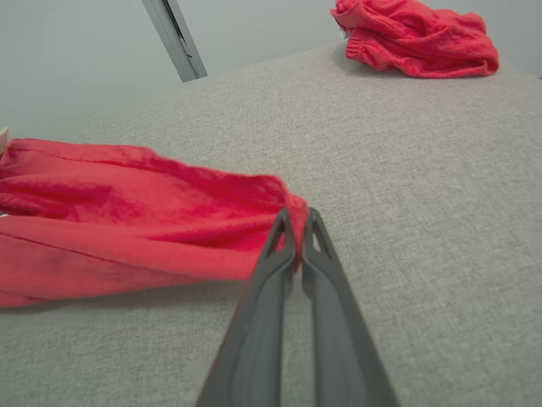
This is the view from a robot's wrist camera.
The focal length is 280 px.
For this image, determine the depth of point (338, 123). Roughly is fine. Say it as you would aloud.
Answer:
nine inches
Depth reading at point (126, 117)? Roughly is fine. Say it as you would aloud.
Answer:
thirteen inches
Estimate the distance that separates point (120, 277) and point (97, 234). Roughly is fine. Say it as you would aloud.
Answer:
one inch
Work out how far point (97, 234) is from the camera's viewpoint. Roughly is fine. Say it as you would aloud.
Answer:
six inches
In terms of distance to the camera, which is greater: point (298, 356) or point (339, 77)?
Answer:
point (339, 77)
